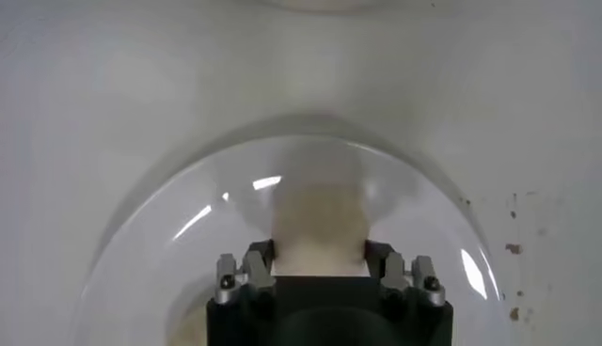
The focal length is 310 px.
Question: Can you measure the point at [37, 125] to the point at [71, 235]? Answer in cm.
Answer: 8.8 cm.

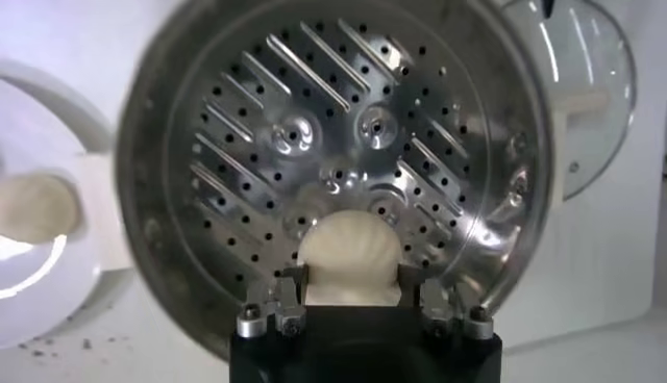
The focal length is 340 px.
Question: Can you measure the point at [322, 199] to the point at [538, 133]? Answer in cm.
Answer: 17.2 cm.

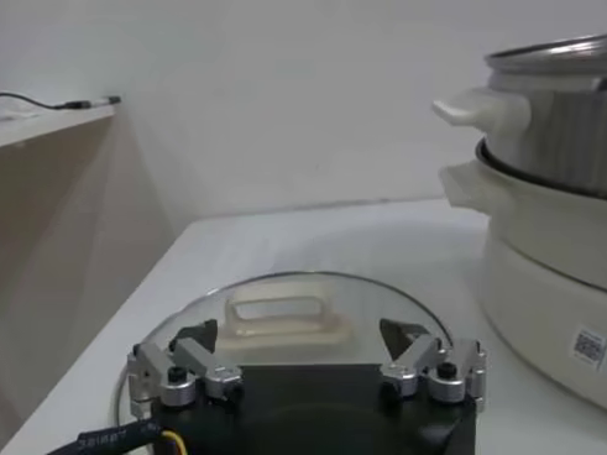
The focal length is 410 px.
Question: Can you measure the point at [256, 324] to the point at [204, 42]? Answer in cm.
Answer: 46.0 cm.

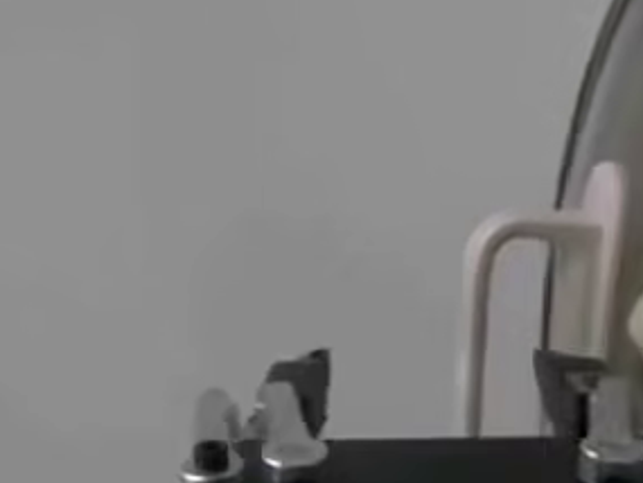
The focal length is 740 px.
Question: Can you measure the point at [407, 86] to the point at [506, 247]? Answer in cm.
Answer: 14.7 cm.

